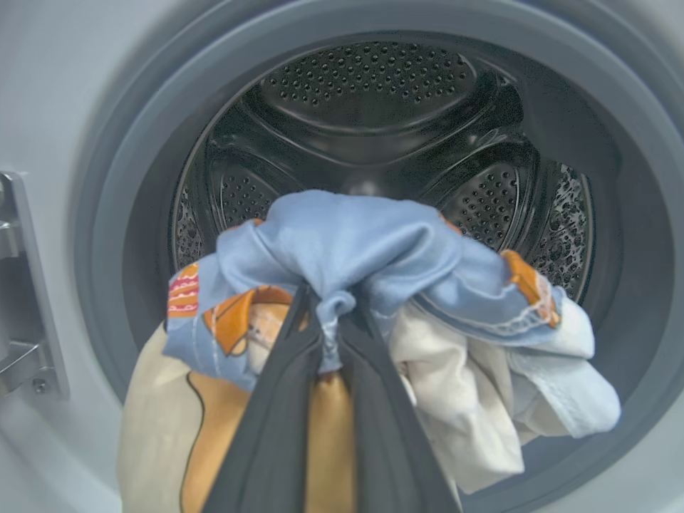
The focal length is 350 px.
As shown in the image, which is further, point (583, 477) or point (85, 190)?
point (583, 477)

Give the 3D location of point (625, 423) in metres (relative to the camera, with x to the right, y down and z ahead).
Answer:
(0.166, 0.098, 0.205)

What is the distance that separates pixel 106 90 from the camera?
0.136m

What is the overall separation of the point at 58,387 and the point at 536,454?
31.1cm

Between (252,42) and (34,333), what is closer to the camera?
(252,42)

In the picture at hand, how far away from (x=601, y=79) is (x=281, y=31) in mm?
123

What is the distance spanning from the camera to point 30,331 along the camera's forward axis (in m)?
0.189

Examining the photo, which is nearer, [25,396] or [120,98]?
[120,98]

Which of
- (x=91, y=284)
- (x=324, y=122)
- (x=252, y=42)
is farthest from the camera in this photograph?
(x=324, y=122)

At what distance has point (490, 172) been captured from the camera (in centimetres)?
48.6

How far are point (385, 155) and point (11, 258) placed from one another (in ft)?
1.329

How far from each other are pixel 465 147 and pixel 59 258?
0.456 metres

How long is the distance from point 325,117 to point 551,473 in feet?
1.386

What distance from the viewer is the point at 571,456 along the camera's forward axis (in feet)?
0.720

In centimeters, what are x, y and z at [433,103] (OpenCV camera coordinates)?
(11.4, -19.2, 43.9)

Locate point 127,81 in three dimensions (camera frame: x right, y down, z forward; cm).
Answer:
(-8.4, -6.9, 13.4)

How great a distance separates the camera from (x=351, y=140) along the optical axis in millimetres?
467

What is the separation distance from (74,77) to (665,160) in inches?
9.52

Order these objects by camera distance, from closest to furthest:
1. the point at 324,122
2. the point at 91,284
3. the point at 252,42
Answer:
the point at 252,42 → the point at 91,284 → the point at 324,122

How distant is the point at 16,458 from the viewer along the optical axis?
218 mm

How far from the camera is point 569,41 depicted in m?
0.125

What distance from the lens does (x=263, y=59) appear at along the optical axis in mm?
133

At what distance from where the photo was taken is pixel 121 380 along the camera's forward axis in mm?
204
